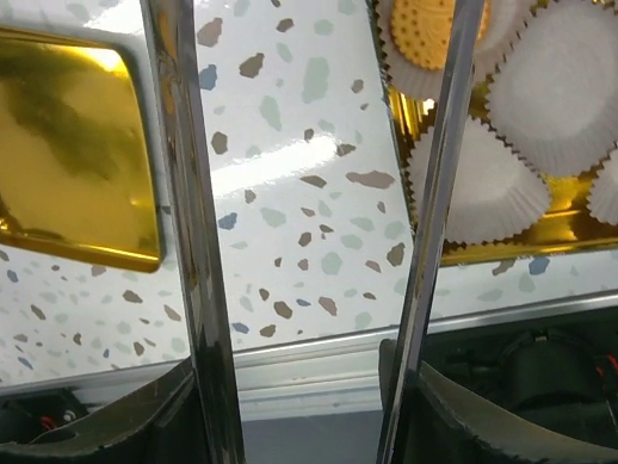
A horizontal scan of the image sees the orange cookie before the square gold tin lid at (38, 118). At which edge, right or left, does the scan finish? left
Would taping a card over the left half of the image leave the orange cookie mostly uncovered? yes
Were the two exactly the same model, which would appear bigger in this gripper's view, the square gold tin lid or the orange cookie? the orange cookie
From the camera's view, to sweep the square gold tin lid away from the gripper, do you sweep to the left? yes
